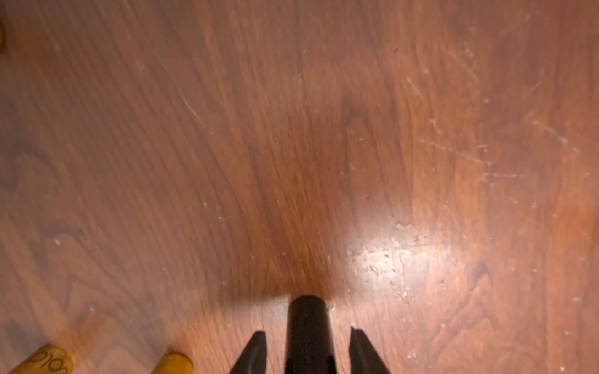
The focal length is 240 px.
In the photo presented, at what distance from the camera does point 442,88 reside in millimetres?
96

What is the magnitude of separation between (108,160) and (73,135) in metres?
0.016

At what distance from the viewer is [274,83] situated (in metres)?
0.097

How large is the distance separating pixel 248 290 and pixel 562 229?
0.149 metres

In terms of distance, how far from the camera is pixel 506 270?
10.7 cm

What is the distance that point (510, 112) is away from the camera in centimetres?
9.6

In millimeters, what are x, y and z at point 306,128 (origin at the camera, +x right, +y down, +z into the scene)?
(3, -22, 100)

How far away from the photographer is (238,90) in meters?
0.098

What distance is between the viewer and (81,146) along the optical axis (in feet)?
0.342

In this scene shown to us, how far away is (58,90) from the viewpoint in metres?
0.101

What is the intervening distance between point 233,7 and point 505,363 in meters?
0.202

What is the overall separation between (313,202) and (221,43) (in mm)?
68

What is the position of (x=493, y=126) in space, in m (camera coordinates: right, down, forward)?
(0.081, -0.023, 0.097)

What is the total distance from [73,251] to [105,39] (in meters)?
0.086

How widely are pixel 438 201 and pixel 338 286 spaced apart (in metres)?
0.059

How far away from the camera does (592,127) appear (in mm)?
96

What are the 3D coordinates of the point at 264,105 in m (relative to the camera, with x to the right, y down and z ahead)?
(-0.014, -0.030, 0.099)

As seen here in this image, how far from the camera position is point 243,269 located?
11.1 cm
